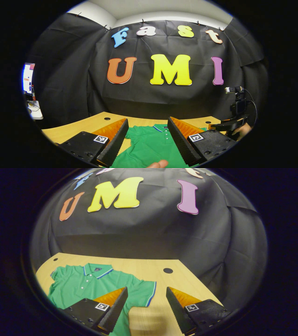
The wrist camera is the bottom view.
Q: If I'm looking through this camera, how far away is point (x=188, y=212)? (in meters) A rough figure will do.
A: 0.40 m
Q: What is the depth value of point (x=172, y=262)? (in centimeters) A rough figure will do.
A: 50 cm
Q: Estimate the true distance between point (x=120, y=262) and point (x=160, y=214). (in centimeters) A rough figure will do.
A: 39 cm
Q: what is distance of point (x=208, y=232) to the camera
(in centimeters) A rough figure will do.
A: 44 cm
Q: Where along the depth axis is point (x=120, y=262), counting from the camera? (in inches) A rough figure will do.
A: 18 in
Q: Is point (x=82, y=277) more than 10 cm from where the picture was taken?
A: Yes
